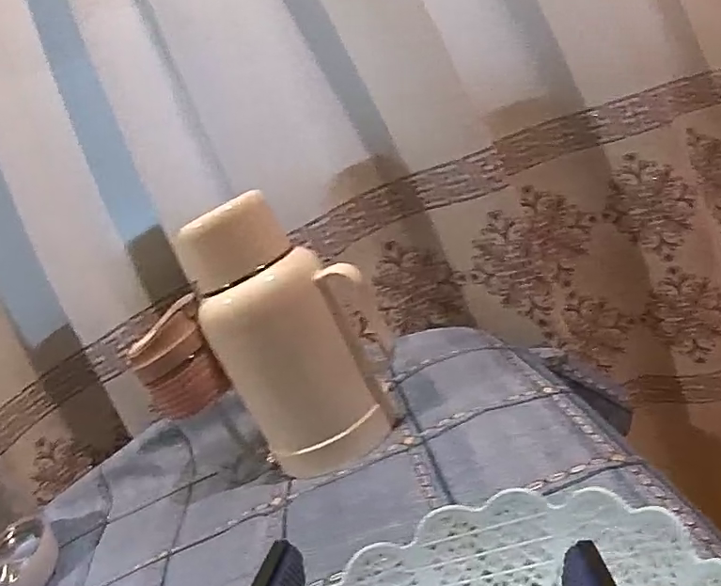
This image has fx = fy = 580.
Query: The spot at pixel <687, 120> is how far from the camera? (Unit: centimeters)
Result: 68.3 cm
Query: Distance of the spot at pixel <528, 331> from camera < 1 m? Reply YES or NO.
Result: YES
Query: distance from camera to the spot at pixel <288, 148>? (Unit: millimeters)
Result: 680 mm
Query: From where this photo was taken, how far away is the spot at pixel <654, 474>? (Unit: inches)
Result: 12.8 in
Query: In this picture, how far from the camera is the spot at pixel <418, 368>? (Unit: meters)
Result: 0.596 m
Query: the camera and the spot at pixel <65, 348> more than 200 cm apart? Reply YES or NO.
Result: NO
